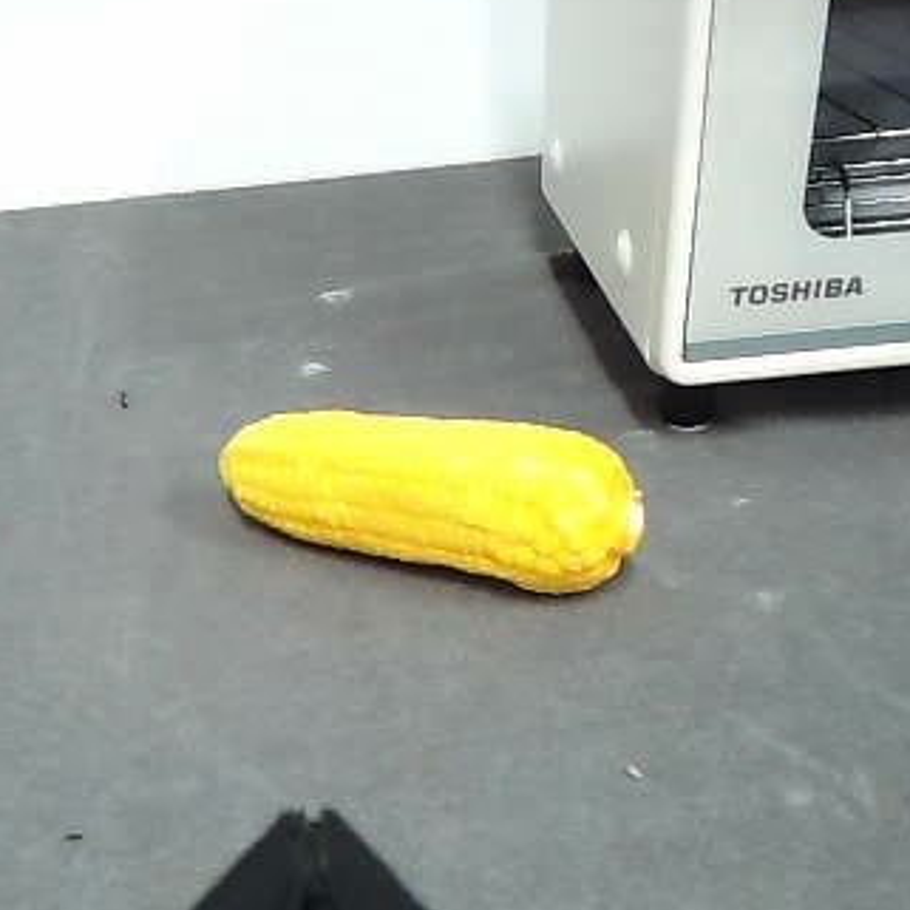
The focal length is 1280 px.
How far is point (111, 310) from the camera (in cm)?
58.2
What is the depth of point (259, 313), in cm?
56.5
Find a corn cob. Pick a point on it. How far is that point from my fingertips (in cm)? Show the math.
Where the fingertips would meet: pixel (318, 903), depth ≈ 12.3 cm
Corn cob: pixel (528, 506), depth ≈ 34.4 cm
Forward = object depth − fingertip depth = 34.4 − 12.3 = 22.1 cm
Right of the fingertips ≈ 5.8 cm
Down from the fingertips ≈ -5.3 cm
Straight-line distance = √(forward² + right² + down²) = √(22.1² + 5.8² + (-5.3)²) = 23.5 cm
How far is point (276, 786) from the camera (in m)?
0.308
